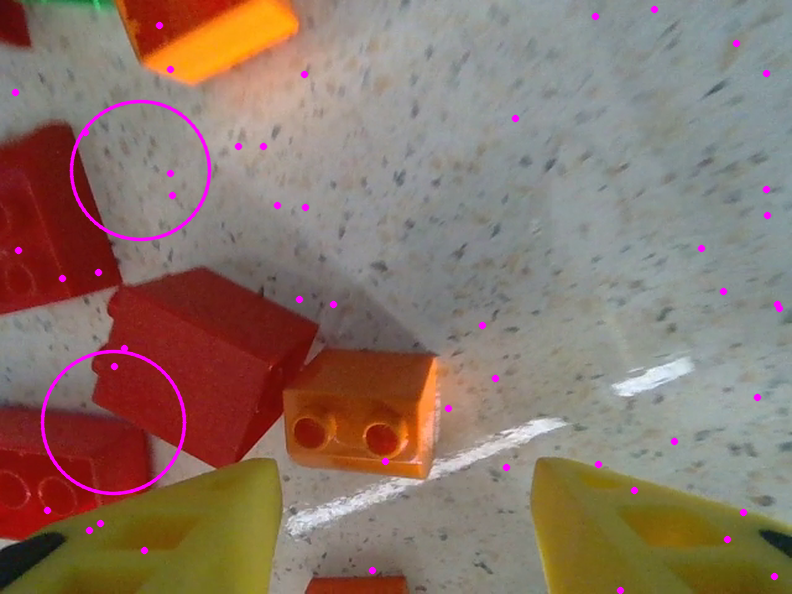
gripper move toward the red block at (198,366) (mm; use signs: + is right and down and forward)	(-46, -11, 22)
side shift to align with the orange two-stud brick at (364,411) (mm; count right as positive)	-9
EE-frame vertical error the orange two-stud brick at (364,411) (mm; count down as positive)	-5
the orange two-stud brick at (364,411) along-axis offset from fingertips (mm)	15
